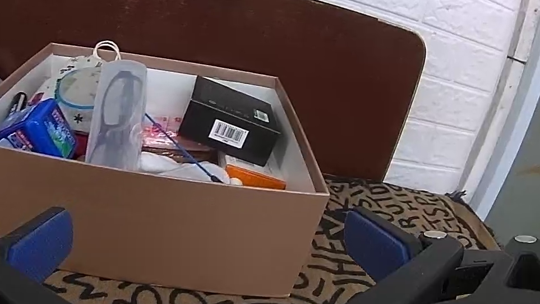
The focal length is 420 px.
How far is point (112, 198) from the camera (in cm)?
29.1
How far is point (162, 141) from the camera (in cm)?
46.3
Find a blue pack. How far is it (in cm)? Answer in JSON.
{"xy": [38, 129], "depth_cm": 31.8}
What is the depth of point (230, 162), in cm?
42.3
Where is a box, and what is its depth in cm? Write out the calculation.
Position in the image: (225, 119)
Opposite edges: (188, 104), (278, 139)
Span in the image = √((278 - 188)² + (139 - 104)²) = 97 px
Actual span ≈ 9.8 cm
Depth = focal length × actual span / span in the image = 420 × 9.8 / 97 = 42.4 cm
